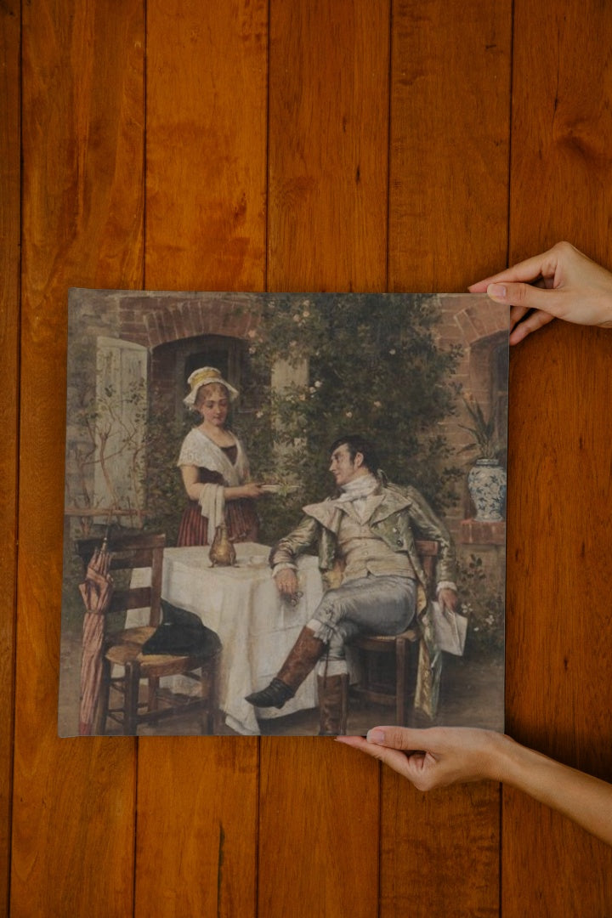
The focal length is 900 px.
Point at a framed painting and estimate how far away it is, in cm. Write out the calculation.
Position in the image: (283, 513)
Edges: (59, 711), (507, 337)
Size in pixels = sqrt((507 - 59)^2 + (711 - 337)^2) = 584 px
Physical size ≈ 59.0 cm
Depth = focal length * physical size / size in pixels = 900 * 59.0 / 584 = 90.9 cm
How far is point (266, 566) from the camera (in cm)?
91.1
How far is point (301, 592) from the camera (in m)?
0.911
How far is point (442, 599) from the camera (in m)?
0.916
